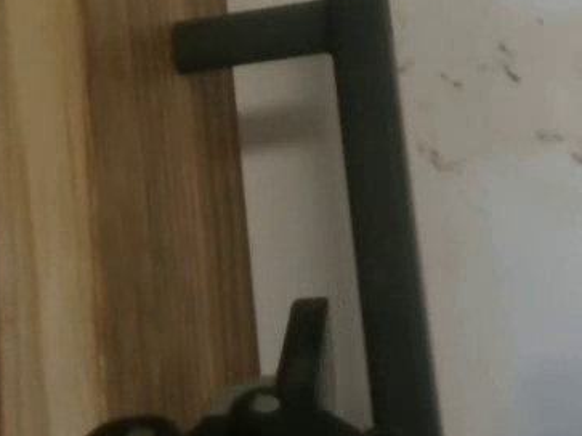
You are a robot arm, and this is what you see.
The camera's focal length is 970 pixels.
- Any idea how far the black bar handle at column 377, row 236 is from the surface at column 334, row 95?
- 8.4 centimetres
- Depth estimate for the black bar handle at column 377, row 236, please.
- 23.1 centimetres
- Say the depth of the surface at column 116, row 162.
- 21.0 centimetres
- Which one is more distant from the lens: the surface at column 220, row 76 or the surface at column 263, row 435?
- the surface at column 220, row 76
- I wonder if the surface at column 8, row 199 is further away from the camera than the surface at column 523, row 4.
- nope
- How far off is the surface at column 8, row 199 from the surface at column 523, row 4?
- 17.4 centimetres
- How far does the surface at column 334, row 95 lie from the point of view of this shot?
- 30.3 centimetres
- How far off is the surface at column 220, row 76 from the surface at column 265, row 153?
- 2.8 centimetres
